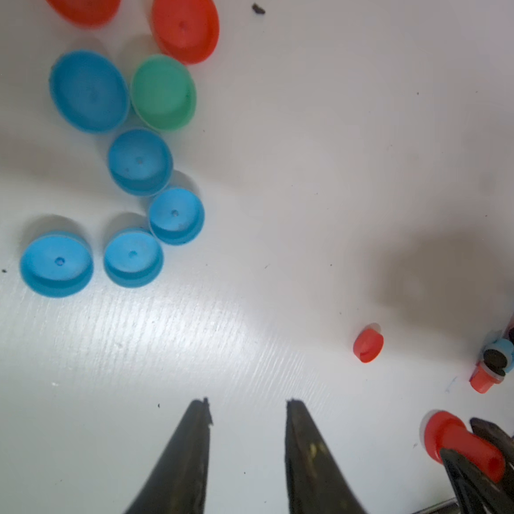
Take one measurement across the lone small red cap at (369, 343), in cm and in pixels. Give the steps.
Physical span ≈ 2.6 cm
Opposite edges: (358, 358), (378, 332)
Span in the image = √((378 - 358)² + (358 - 332)²) = 33 px
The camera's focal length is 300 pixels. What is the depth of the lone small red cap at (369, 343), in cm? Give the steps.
Distance from the camera = focal length × physical span / span in the image = 300 × 2.6 / 33 = 23.6 cm
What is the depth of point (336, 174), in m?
0.18
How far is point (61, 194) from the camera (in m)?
0.12
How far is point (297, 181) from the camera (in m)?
0.17
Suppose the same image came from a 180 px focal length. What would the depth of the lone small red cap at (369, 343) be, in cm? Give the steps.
Distance from the camera = focal length × physical span / span in the image = 180 × 2.6 / 33 = 14.2 cm
